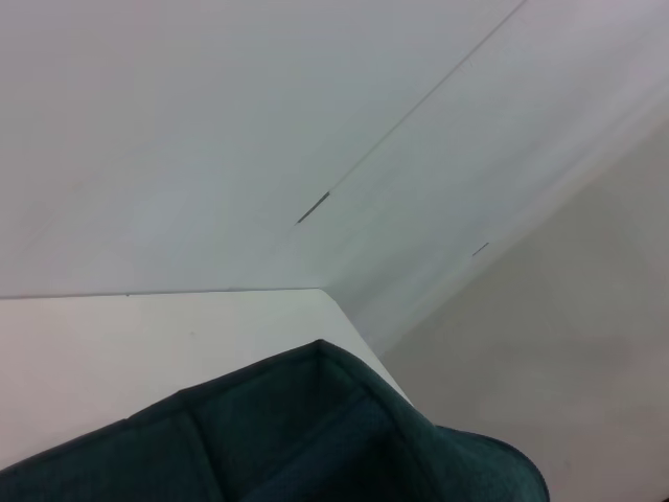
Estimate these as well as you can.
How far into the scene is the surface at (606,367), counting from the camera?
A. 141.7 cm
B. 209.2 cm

A

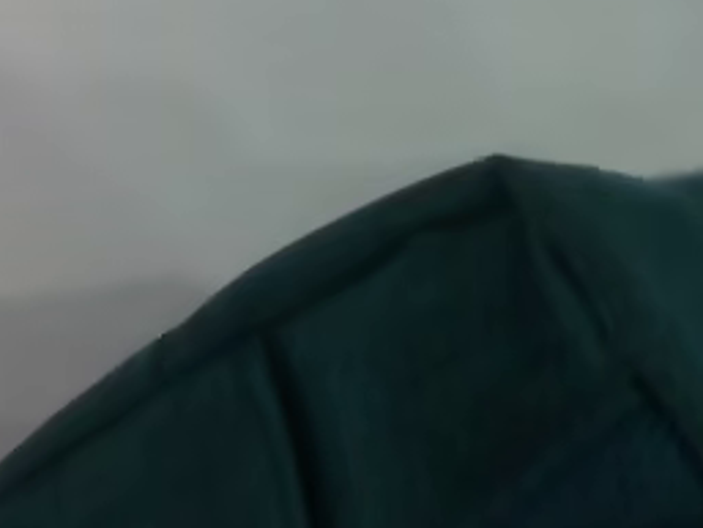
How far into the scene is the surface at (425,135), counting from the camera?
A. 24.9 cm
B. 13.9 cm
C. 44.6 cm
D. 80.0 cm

C

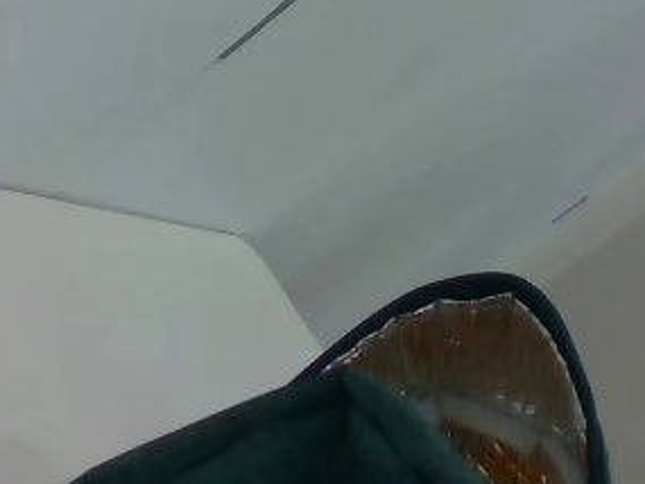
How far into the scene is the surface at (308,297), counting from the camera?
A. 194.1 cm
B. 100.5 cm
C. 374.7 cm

B

